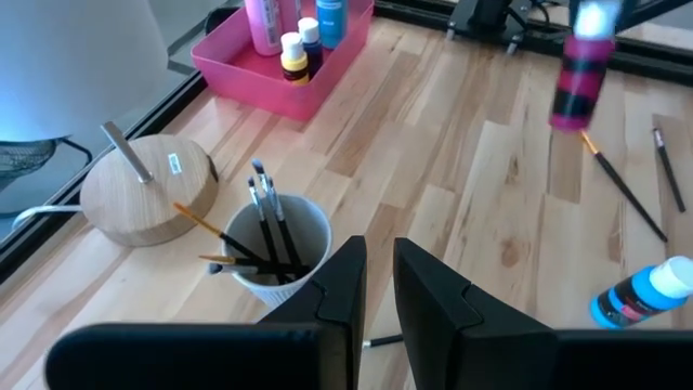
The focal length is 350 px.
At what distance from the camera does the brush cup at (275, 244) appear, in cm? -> 30.1 cm
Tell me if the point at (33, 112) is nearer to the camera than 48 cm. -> yes
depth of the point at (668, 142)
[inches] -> 18.7 in
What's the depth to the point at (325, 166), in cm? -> 44.9 cm
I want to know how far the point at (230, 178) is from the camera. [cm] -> 43.5 cm
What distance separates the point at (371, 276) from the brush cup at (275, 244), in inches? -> 4.5 in
